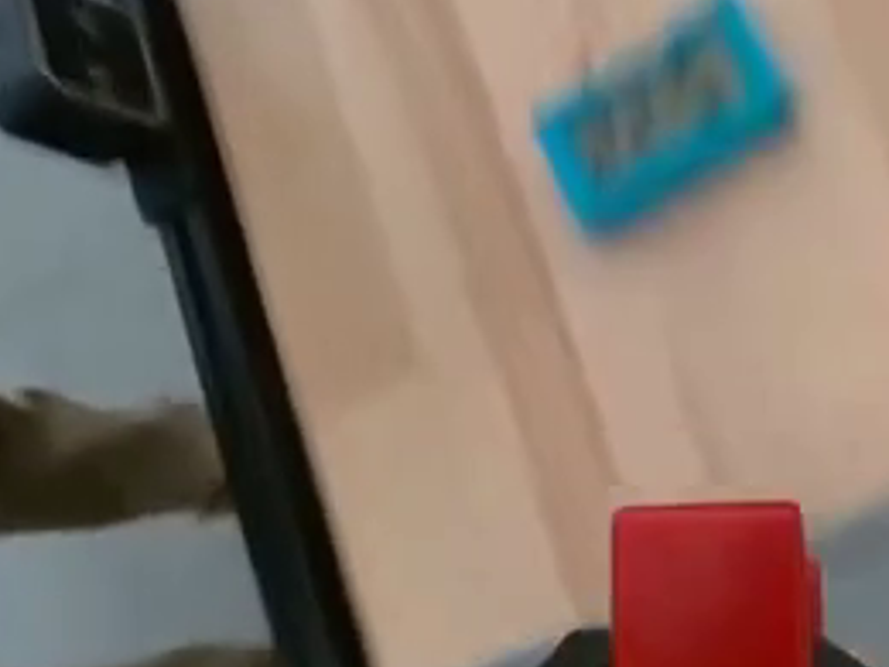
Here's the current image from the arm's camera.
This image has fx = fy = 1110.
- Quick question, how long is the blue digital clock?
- 6.2 centimetres
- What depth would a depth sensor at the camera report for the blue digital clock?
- 28.5 centimetres
